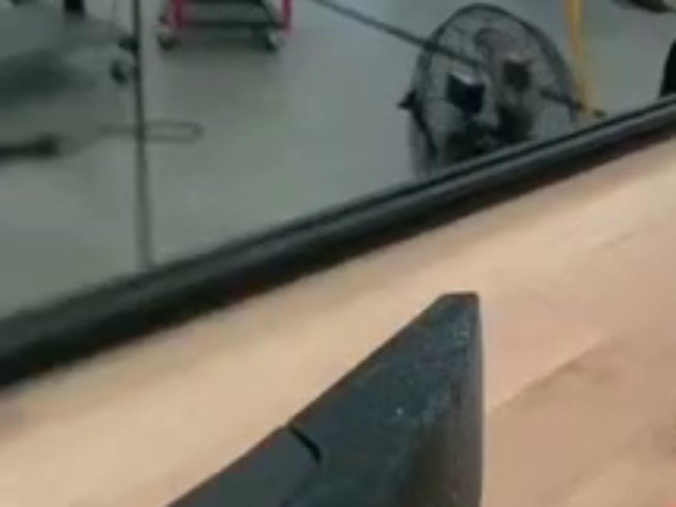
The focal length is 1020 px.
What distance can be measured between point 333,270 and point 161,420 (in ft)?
0.39

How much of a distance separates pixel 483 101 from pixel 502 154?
1.35 meters

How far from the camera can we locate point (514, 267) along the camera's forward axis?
47.0cm

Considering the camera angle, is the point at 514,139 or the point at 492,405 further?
the point at 514,139

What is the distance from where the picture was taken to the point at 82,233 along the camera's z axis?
226.1 centimetres

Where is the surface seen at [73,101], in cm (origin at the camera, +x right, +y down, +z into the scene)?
(-69.6, -41.7, 288.1)

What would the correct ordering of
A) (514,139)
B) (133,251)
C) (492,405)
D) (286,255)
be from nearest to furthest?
(492,405) < (286,255) < (514,139) < (133,251)

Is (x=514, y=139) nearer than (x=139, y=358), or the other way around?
(x=139, y=358)

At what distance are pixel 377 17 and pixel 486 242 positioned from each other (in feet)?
11.05

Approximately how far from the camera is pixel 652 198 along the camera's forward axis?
545 millimetres

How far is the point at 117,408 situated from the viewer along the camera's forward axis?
373mm

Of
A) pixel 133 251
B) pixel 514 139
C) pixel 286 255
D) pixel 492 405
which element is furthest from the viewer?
pixel 133 251

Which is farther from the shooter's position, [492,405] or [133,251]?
[133,251]

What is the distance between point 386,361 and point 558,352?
335 mm

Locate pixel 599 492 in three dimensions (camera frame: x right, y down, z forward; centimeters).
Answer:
(8.8, 8.0, 33.9)

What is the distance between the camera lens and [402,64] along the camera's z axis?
3.37 m

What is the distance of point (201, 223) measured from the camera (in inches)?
91.67

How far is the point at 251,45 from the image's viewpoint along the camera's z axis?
340.3 centimetres

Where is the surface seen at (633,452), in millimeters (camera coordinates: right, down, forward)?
(106, 71, 357)

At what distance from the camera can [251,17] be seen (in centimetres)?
341.5

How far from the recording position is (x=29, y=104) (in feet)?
9.38

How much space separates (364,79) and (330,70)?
0.13 m

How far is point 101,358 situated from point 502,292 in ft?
0.55
